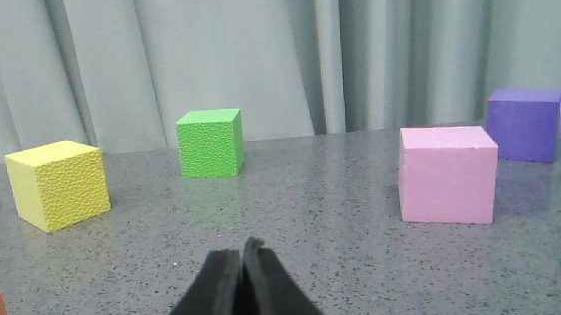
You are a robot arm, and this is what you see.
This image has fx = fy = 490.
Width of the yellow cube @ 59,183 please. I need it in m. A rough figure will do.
Best guess: 0.08 m.
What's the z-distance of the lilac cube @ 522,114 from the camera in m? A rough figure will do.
Close to 0.48 m.
